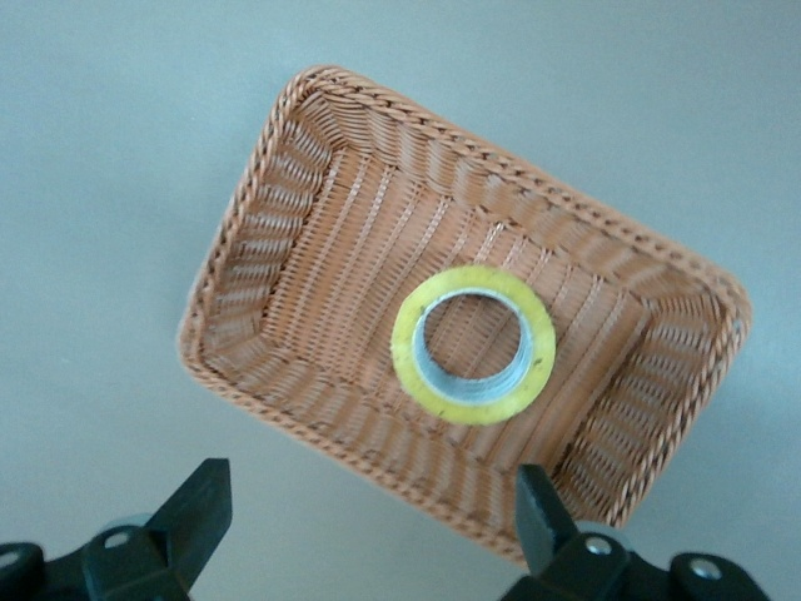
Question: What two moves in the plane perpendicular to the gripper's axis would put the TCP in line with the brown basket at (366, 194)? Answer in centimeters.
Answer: left 2.0 cm; up 13.0 cm

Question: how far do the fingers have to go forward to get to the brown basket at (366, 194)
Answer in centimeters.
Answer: approx. 22.6 cm

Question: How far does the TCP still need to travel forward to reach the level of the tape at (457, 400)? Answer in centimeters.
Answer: approx. 17.9 cm

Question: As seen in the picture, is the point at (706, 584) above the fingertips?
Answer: no

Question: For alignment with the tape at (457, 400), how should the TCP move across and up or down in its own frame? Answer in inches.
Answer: right 1.9 in; down 0.8 in

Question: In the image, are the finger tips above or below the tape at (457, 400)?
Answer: below

